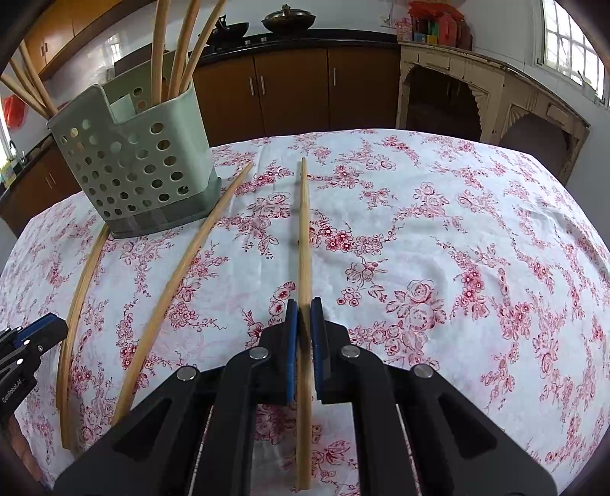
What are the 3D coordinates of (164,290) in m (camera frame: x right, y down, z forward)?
(-0.099, 0.030, 0.142)

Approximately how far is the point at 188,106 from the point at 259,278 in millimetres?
138

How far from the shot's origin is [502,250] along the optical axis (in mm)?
148

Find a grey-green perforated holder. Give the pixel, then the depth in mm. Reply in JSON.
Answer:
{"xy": [141, 168], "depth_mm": 139}

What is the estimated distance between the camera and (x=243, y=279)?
148 millimetres

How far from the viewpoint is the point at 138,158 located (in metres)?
0.131

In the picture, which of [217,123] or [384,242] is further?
[217,123]

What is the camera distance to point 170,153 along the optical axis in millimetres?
141

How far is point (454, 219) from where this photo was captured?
0.564ft

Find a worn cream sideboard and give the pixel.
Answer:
(496, 95)

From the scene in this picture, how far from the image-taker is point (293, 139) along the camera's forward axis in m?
0.274

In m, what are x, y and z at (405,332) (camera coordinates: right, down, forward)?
(0.057, 0.047, 0.117)

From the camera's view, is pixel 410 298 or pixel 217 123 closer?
pixel 410 298

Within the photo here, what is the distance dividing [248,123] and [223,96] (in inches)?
8.80

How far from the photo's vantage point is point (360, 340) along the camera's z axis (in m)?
0.117

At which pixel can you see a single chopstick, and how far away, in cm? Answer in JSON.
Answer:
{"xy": [304, 229], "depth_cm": 17.1}

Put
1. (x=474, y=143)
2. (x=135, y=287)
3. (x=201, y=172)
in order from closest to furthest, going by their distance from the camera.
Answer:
(x=135, y=287) → (x=201, y=172) → (x=474, y=143)

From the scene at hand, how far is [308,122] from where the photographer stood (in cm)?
121.8

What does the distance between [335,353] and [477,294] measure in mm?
116

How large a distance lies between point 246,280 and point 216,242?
0.045 meters
